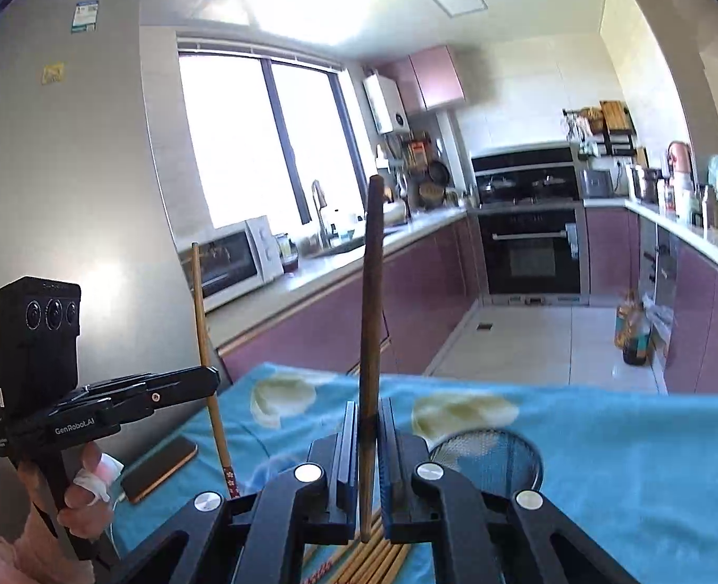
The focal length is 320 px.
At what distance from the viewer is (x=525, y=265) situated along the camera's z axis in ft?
7.153

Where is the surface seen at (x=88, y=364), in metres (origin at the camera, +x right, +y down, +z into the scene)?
(-0.482, 0.108, 0.412)

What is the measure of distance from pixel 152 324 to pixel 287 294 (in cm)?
45.6

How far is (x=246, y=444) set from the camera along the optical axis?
412mm

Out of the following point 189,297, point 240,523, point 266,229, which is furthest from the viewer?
point 266,229

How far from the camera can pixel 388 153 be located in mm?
2420

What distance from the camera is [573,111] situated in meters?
1.906

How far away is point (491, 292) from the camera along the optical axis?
95.17 inches

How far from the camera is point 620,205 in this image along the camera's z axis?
5.169 ft

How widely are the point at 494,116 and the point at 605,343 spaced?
6.676 ft

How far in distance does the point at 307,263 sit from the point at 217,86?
47.16 inches

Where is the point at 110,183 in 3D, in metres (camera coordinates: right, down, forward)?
(-0.469, -0.225, 0.455)

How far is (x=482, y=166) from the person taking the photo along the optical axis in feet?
8.112

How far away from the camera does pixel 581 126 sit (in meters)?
1.879

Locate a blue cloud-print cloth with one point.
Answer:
[625, 468]

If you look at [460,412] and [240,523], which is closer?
[240,523]

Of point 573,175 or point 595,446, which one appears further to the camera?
point 573,175

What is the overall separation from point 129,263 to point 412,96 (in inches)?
105.87
